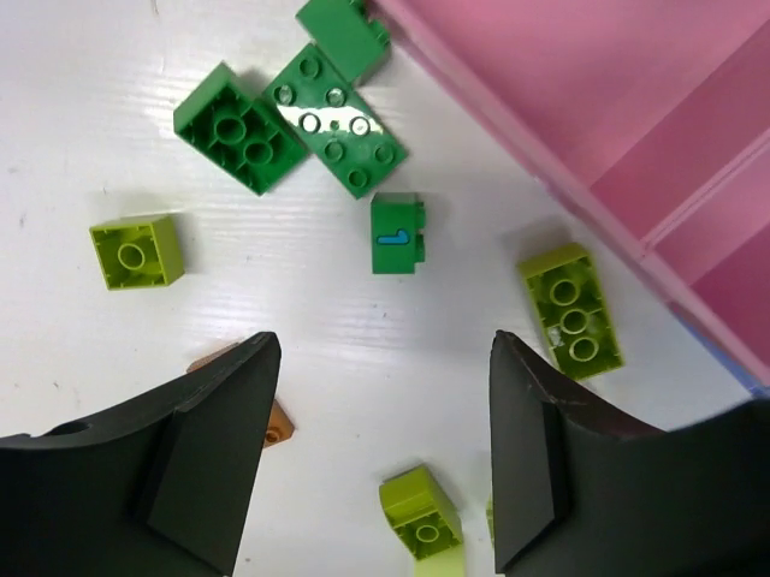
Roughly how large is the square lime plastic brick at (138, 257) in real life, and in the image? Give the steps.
Real span ≈ 3.4 cm
Edge pixels: (130, 217), (145, 286)
Span in the image = √((145 - 130)² + (286 - 217)²) = 71 px
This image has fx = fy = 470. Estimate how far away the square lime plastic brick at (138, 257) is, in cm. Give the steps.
Distance = focal length × real span / span in the image = 470 × 3.4 / 71 = 22.5 cm
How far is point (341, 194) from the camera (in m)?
0.23
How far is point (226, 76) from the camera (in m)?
0.18
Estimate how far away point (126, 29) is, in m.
0.21
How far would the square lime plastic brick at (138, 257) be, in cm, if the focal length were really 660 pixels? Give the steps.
Distance = focal length × real span / span in the image = 660 × 3.4 / 71 = 31.6 cm
